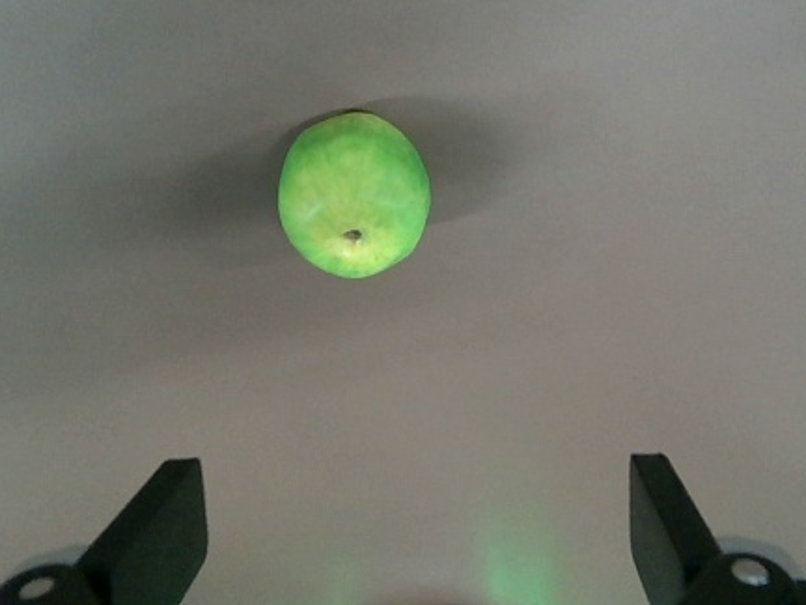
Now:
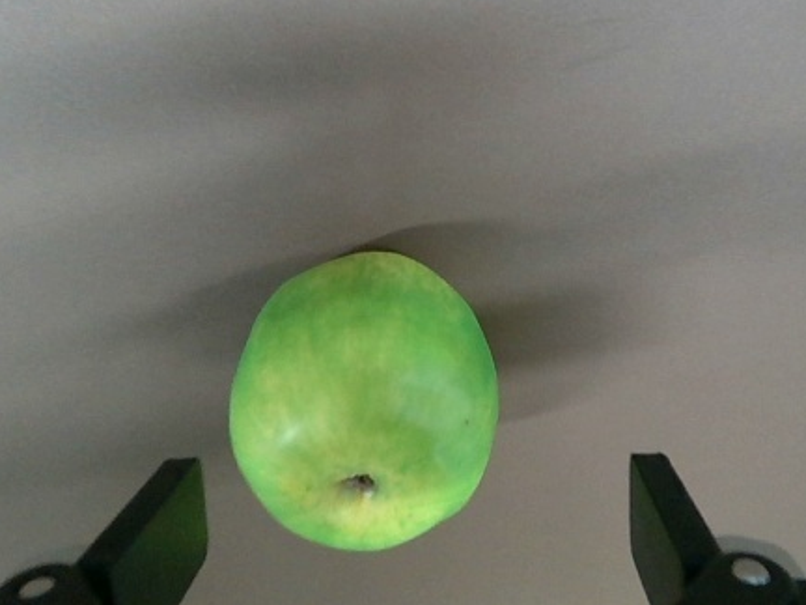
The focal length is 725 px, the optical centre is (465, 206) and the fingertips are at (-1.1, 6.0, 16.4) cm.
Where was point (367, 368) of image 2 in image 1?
[358, 170]
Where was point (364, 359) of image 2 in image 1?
[357, 165]
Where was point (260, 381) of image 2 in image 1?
[298, 179]
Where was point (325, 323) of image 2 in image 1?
[334, 148]
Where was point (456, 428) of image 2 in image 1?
[406, 206]
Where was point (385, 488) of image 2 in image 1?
[367, 237]
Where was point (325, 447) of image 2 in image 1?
[336, 212]
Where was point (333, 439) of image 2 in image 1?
[340, 208]
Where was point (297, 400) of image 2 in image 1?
[321, 188]
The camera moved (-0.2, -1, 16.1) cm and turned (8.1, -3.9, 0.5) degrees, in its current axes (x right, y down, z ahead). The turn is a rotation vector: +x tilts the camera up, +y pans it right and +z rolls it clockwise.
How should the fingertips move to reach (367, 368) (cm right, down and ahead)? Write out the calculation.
In image 1: (358, 170)
Lens distortion: small
With the camera's turn undone = (358, 170) rotated by (-8.1, 3.9, -0.5) degrees = (408, 273)
Disparity in y = 273 - 368 = -95 px
Pixels from centre = 273 - 206 = 67 px
Depth = (focal length × move down - pixels from centre × move ahead) / disparity = (725 × (-1) - 67 × 16.1) / (-95) = (-725 - 1078.7) / (-95) = -1803.7 / (-95) = 19.0 cm
Right of the camera = (x - centre x) × depth / focal length = (367 - 465) × 19.0 / 725 = -2.6 cm
Down from the camera = (y - centre y) × depth / focal length = (368 - 206) × 19.0 / 725 = 4.2 cm
From the fingertips = (right, down, depth) - fingertips = (-2.6, 4.2, 19.0) - (-1.1, 6.0, 16.4) = (-1.5, -1.8, 2.6) cm
Between the fingers? no
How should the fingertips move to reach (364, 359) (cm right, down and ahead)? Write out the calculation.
In image 1: (357, 165)
Lens distortion: small
With the camera's turn undone = (357, 165) rotated by (-8.1, 3.9, -0.5) degrees = (407, 268)
Disparity in y = 268 - 359 = -91 px
Pixels from centre = 268 - 206 = 62 px
Depth = (focal length × move down - pixels from centre × move ahead) / disparity = (725 × (-1) - 62 × 16.1) / (-91) = (-725 - 998.2) / (-91) = -1723.2 / (-91) = 18.9 cm
Right of the camera = (x - centre x) × depth / focal length = (364 - 465) × 18.9 / 725 = -2.6 cm
Down from the camera = (y - centre y) × depth / focal length = (359 - 206) × 18.9 / 725 = 4.0 cm
From the fingertips = (right, down, depth) - fingertips = (-2.6, 4.0, 18.9) - (-1.1, 6.0, 16.4) = (-1.5, -2.0, 2.5) cm
Between the fingers? no
